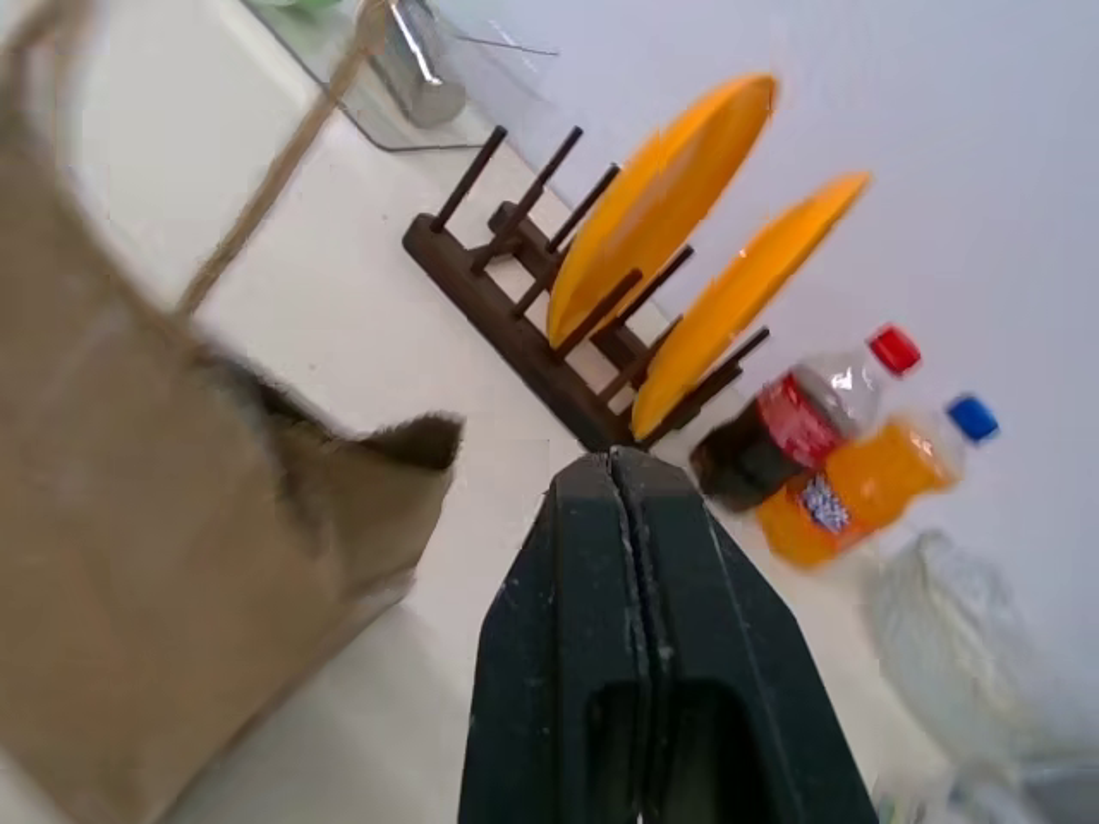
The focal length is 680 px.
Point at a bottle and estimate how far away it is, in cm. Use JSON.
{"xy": [821, 404], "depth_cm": 40.5}
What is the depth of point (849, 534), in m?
0.444
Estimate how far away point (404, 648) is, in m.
0.259
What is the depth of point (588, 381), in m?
0.443
